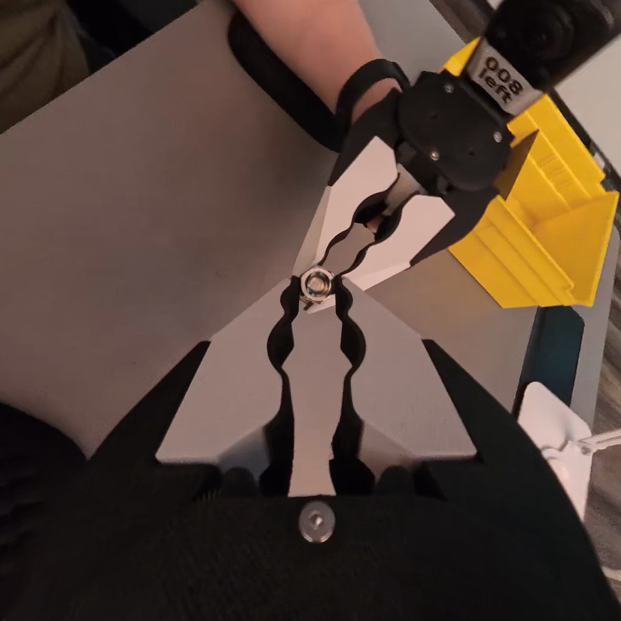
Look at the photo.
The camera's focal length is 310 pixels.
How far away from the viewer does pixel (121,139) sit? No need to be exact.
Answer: 0.27 m
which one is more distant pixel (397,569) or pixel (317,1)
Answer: Pixel (317,1)
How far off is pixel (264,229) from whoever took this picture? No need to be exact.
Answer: 0.30 m
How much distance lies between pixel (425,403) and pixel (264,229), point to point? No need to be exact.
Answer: 0.26 m
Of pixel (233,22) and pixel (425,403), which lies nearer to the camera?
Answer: Pixel (425,403)
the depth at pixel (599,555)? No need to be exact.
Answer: 1.52 m
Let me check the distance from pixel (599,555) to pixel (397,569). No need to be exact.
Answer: 2.40 m
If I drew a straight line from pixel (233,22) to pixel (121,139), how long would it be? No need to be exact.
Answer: 0.18 m
